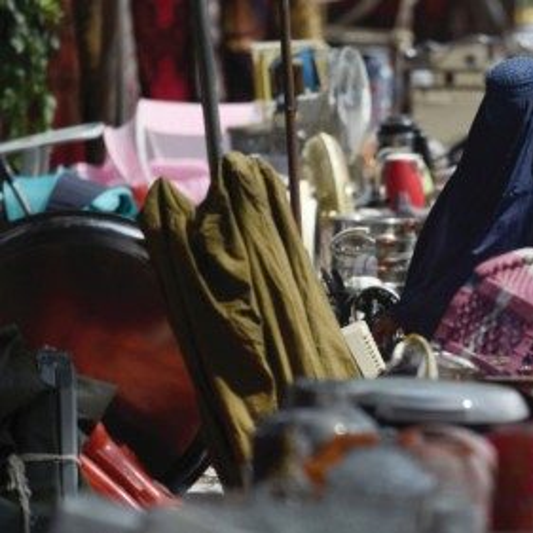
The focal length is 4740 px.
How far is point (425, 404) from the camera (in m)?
8.897
